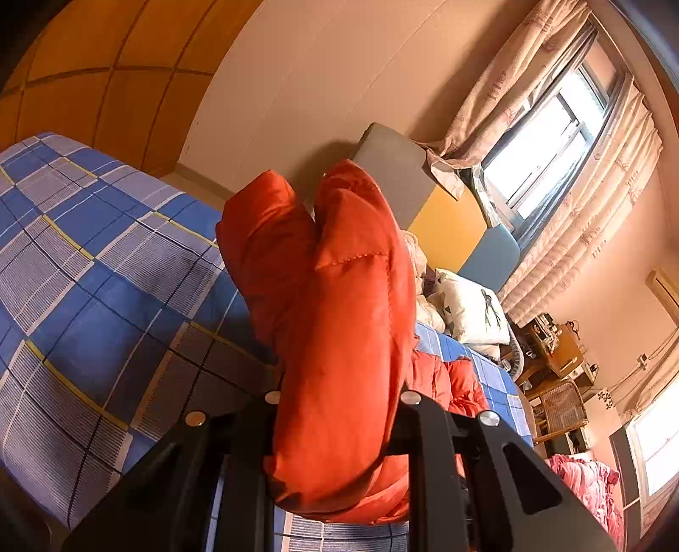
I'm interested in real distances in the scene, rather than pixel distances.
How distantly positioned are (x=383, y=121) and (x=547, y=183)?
1.18m

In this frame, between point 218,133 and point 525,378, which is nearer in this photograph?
point 218,133

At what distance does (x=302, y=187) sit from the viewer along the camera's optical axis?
1365mm

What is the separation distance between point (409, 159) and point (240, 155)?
919 millimetres

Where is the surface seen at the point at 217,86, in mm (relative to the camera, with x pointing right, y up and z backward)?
(-671, 1106, -1025)

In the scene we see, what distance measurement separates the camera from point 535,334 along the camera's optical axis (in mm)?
1601

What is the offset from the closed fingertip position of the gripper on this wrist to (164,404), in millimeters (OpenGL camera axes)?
(-168, -80, -61)

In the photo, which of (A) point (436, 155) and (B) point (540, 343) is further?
(B) point (540, 343)

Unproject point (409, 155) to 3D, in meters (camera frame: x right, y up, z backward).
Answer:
(0.309, 0.561, -1.003)

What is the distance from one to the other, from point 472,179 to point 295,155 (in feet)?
3.05

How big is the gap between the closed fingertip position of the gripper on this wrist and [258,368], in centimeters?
19.7

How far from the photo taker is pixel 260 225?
11.0 centimetres

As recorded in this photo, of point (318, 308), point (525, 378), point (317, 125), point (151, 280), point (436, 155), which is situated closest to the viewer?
point (318, 308)

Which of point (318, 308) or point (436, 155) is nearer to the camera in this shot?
point (318, 308)

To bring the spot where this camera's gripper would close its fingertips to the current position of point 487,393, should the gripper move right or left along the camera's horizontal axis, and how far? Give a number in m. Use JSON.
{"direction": "right", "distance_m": 0.409}

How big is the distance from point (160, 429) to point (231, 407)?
0.272 feet

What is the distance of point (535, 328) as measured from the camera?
5.266 feet

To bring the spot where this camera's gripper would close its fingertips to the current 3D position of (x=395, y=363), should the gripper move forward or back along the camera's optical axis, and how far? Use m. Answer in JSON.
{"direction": "back", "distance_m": 0.052}

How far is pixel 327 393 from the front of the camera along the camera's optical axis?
0.06m

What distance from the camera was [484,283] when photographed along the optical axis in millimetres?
1327

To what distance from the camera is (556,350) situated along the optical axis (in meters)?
1.63

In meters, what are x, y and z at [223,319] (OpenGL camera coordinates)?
(-0.146, -0.043, -0.307)

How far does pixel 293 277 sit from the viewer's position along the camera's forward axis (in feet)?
0.33

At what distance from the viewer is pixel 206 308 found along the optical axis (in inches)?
11.84

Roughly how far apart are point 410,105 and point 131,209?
1296mm

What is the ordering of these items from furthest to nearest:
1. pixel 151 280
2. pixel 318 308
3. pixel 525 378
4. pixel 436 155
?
pixel 525 378 > pixel 436 155 > pixel 151 280 > pixel 318 308

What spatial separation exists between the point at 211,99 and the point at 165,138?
1.137 ft
